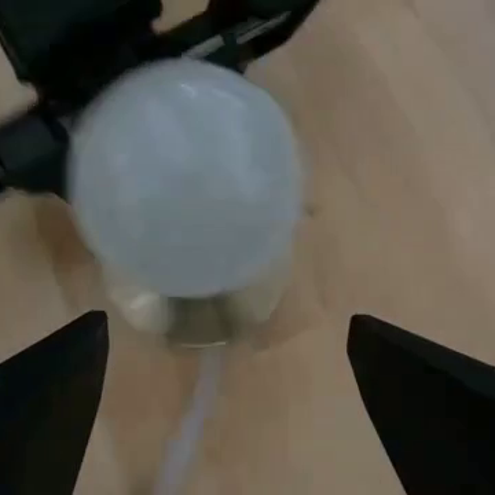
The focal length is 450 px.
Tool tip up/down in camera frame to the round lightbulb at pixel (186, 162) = up
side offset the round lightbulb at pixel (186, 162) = left 1.0 centimetres
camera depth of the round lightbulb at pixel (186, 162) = 10.6 centimetres
